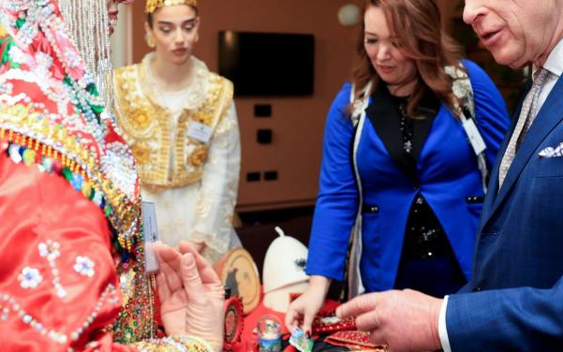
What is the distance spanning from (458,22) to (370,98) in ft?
15.1

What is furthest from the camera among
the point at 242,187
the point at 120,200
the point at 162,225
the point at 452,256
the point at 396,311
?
the point at 242,187

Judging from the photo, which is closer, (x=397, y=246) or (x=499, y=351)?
(x=499, y=351)

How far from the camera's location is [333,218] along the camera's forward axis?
216 cm

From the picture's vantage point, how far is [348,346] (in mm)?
1784

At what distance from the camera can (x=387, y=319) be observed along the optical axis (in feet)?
3.75

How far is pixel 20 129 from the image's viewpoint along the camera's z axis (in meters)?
0.85

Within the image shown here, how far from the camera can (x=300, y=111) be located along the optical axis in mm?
6614

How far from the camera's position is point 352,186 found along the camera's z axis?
7.19ft

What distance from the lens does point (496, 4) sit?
124 centimetres

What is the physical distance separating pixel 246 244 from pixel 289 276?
1.14 m

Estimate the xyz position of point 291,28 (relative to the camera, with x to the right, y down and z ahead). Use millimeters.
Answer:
(105, -1502, 6487)

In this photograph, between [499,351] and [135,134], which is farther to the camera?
[135,134]

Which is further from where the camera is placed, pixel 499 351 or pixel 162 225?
pixel 162 225

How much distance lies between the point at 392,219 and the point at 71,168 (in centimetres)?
139

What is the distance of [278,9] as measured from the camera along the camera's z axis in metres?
6.38

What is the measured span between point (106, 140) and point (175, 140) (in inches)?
83.4

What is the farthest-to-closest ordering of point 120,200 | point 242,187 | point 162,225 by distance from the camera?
point 242,187
point 162,225
point 120,200

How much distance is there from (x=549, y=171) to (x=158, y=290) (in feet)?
2.64

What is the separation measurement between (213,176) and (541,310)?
228 centimetres

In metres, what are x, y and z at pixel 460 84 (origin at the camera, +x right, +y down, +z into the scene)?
(0.60, -0.31, 2.14)

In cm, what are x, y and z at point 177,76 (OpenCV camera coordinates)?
(-52, -50, 321)

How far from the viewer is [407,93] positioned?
219 cm
